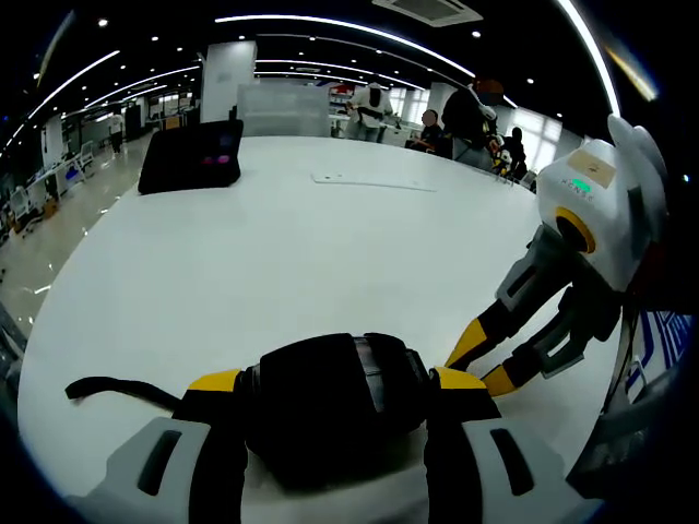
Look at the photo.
> What's the distance from my viewpoint to the tape @ 333,419?
Approximately 6.4 centimeters.
> Which is further off, the surface at 334,99 or the surface at 206,354?
The surface at 334,99.
> The surface at 435,265 is how far from the camera?
Approximately 28.2 centimeters.
